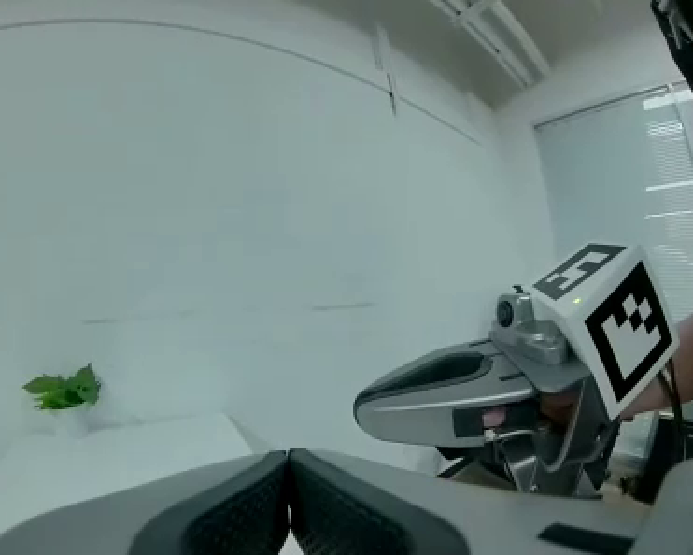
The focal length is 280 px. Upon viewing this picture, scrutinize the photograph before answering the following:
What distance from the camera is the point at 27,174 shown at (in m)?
0.407

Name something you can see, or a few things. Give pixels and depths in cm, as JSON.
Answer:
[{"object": "small plant", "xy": [64, 389], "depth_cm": 39.3}]

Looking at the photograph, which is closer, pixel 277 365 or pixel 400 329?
pixel 277 365

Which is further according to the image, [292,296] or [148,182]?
[292,296]

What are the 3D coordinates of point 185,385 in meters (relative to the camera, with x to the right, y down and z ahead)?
(-0.409, 0.278, 0.613)

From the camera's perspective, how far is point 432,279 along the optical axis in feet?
3.881

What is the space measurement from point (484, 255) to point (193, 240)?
1.340 metres

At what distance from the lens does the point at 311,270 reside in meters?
0.855

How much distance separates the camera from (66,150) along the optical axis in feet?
1.552

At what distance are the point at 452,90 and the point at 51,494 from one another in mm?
2130

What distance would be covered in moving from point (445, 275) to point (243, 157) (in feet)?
3.008

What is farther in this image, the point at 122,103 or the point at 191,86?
the point at 191,86

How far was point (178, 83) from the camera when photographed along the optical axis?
0.657 metres

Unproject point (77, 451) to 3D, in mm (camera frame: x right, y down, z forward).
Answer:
(-550, 359, 349)

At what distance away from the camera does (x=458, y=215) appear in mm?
1323

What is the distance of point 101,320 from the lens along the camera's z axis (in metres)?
0.508

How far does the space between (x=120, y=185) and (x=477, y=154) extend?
1.622 meters

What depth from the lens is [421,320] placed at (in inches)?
44.48
